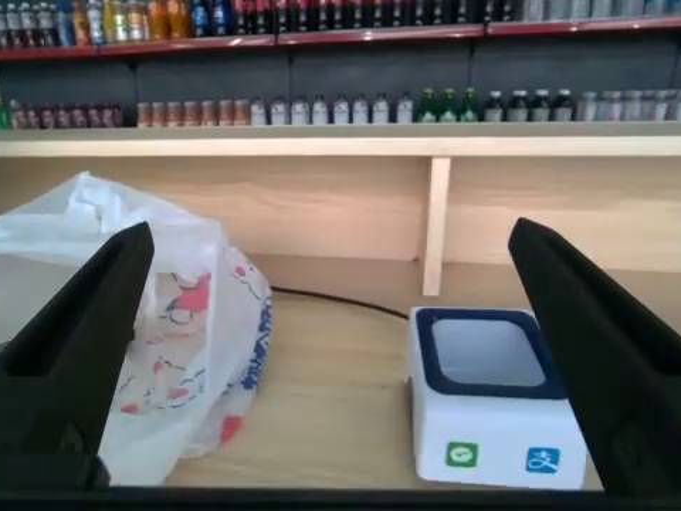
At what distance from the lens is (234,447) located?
0.34 meters

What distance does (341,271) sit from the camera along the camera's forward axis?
1.973 ft

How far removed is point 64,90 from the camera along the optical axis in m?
2.19

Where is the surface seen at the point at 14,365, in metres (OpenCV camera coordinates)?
(-0.057, 0.019, 0.076)

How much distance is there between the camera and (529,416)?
0.929 feet

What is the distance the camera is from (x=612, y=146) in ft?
1.47

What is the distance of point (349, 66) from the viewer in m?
2.05

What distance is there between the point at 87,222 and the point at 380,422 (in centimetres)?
31.8

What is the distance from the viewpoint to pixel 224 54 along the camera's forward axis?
6.835 ft

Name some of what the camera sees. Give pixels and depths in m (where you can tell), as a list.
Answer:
- bag (180, 355)
- scanner (480, 391): 0.297 m

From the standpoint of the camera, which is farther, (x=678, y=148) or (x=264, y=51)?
(x=264, y=51)

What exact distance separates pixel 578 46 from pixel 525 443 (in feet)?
6.86

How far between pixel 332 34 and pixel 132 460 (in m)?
1.93

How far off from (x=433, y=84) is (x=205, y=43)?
999 millimetres

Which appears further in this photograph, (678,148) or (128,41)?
(128,41)

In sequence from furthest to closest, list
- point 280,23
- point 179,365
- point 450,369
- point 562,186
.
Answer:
point 280,23 > point 562,186 > point 179,365 > point 450,369

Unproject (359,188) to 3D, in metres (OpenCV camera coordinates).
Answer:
(0.023, -0.084, 0.585)

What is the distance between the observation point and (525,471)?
285 mm
